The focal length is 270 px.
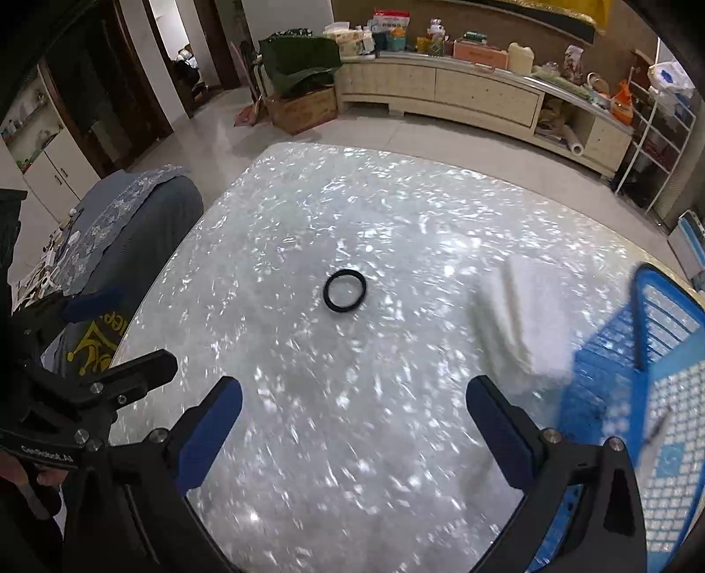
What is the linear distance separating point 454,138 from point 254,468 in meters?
1.460

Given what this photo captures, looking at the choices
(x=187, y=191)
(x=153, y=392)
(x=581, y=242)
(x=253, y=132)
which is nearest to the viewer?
(x=153, y=392)

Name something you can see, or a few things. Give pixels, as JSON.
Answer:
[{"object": "blue basket", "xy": [634, 374]}]

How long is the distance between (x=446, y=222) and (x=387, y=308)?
13.6 centimetres

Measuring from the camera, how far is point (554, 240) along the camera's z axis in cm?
27.9

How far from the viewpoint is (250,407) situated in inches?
8.99

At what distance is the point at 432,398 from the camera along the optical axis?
0.217m

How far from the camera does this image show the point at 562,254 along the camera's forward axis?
0.269 meters

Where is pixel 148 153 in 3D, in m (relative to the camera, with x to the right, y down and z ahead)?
(-1.981, -1.413, 1.737)

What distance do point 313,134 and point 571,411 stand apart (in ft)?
4.998

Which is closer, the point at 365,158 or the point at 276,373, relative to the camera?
the point at 276,373

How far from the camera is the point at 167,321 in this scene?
0.283 m

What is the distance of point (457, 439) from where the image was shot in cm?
19.7

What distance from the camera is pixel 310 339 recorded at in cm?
25.5

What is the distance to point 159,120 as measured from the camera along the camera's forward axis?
5.403 ft

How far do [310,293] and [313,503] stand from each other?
8.14 inches

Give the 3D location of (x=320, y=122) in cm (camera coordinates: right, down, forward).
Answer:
(-18.7, -101.1, 128.6)

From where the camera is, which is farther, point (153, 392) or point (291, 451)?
point (153, 392)
